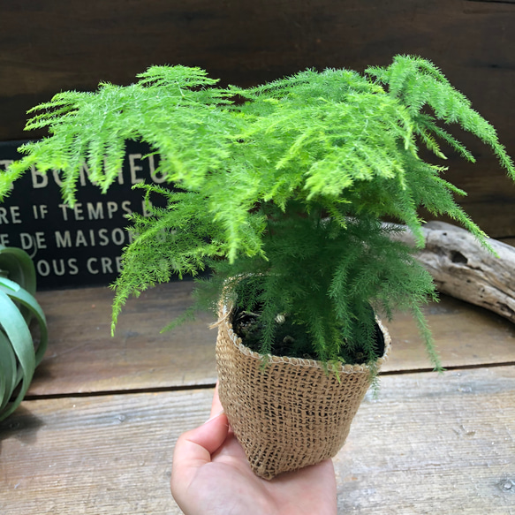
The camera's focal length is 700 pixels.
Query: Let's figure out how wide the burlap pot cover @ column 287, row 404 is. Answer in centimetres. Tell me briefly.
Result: Around 11.6cm, I'd say.
